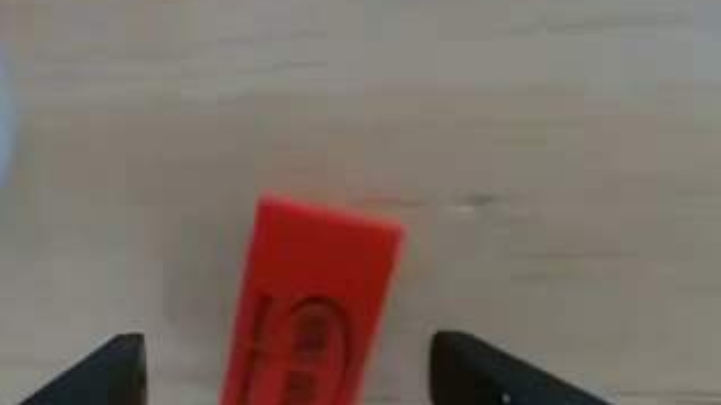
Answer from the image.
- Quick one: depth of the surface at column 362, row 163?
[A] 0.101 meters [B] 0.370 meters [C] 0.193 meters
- [A] 0.101 meters
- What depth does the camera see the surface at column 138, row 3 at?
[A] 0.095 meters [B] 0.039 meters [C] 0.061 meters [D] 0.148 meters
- [A] 0.095 meters
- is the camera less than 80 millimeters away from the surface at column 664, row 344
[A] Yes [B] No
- [B] No
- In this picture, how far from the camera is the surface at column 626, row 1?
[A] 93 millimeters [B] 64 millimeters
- [A] 93 millimeters
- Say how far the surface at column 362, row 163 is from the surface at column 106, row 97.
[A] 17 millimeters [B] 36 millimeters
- [B] 36 millimeters
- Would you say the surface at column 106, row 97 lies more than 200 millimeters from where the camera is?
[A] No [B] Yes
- [A] No
